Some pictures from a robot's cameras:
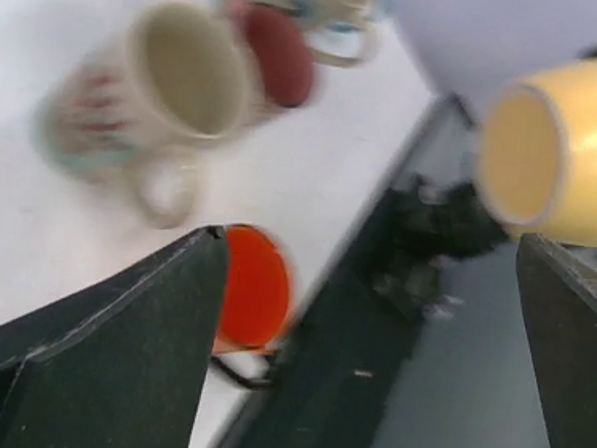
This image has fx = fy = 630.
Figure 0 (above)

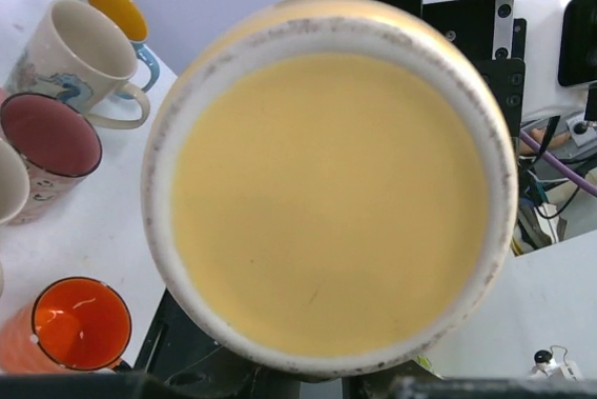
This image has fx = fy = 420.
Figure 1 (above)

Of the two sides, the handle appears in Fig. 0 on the left.
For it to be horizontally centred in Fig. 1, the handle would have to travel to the right.
